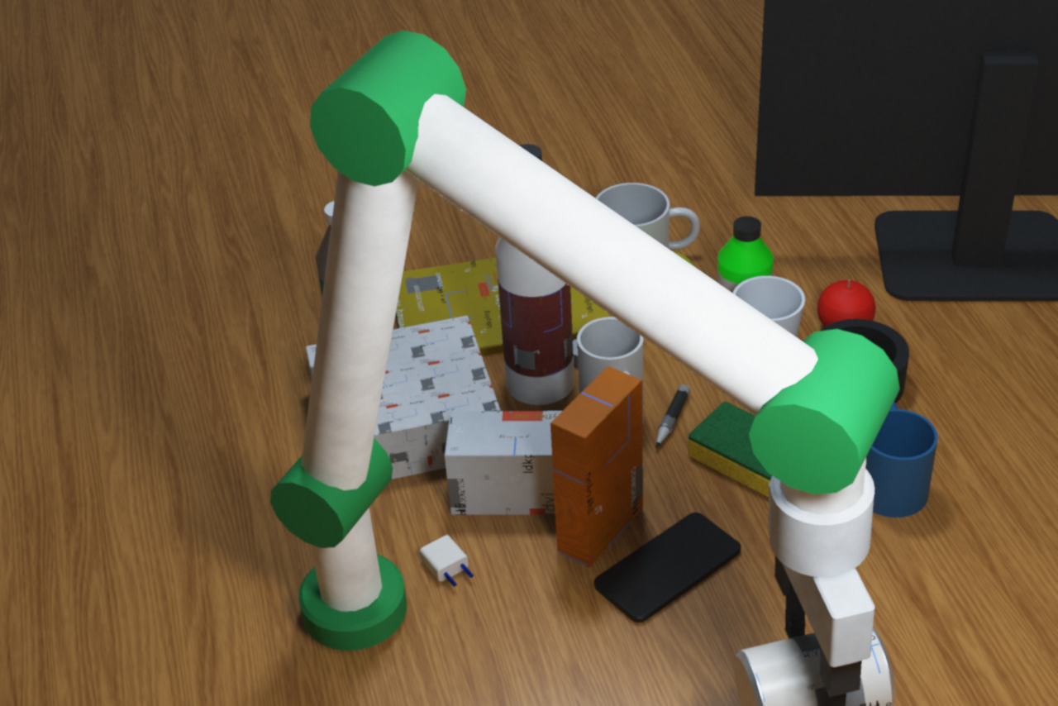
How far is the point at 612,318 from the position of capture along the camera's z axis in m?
1.650

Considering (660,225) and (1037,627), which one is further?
(660,225)

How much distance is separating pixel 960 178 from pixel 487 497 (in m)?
0.674

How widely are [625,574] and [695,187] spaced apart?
26.36 inches

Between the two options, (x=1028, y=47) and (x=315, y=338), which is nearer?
(x=1028, y=47)

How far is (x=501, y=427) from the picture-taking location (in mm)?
1575

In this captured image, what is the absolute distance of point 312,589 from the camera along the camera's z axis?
149.0cm

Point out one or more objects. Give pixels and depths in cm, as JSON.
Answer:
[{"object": "plug", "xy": [445, 559], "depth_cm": 153.4}, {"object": "mug", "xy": [899, 474], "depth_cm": 153.2}]

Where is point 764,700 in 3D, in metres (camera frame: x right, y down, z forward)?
(0.180, 0.266, 1.211)

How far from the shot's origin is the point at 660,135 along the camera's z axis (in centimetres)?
211.9

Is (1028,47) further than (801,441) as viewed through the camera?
Yes

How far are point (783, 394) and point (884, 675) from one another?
0.314m

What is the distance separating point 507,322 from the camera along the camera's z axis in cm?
166.7

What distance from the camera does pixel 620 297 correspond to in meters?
1.051

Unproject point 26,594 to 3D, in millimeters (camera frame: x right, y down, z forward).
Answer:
(-491, 236, 1550)

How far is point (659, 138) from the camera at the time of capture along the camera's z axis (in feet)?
6.939

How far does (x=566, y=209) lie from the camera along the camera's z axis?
1.053m

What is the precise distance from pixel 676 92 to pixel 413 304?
22.74 inches
